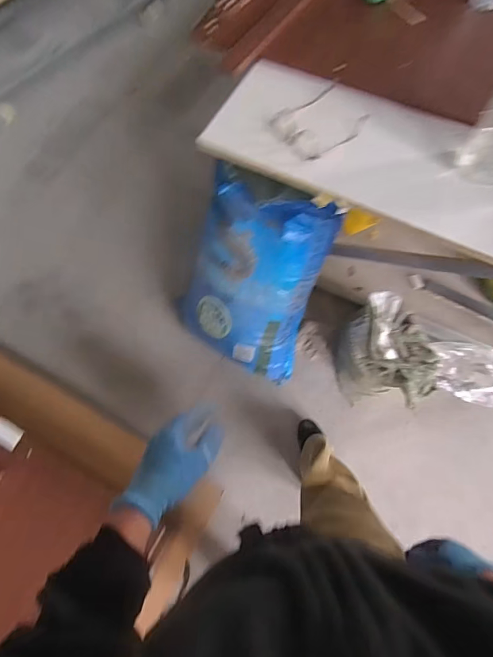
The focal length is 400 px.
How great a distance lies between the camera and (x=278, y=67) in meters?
0.94

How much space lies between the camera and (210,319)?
4.463ft

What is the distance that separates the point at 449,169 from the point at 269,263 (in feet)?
1.68

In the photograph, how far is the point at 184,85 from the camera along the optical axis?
71.20 inches

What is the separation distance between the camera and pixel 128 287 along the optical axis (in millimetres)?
1821

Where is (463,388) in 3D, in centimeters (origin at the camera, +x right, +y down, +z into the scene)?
(77.3, 21.3, 143.5)

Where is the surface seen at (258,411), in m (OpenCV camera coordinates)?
(0.044, 0.311, 1.513)

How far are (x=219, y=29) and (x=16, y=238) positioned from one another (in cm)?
142.3

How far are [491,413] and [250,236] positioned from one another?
1.07 m

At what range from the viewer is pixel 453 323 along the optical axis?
61.81 inches

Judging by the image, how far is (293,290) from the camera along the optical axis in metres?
1.27

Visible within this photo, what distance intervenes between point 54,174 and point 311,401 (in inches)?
62.97

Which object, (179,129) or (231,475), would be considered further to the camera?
(179,129)

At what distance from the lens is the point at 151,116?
1.95m

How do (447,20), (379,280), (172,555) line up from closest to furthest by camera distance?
(447,20), (172,555), (379,280)

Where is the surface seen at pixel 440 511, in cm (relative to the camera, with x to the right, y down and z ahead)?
(64.9, 61.4, 135.1)

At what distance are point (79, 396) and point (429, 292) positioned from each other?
1.50 meters

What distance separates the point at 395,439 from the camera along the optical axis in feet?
4.67

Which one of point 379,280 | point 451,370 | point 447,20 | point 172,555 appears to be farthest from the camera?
point 379,280

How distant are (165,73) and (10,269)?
1260 millimetres

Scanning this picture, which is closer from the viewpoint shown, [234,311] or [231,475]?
[234,311]

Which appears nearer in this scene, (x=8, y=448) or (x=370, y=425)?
(x=8, y=448)

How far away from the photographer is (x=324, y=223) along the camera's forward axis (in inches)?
44.30
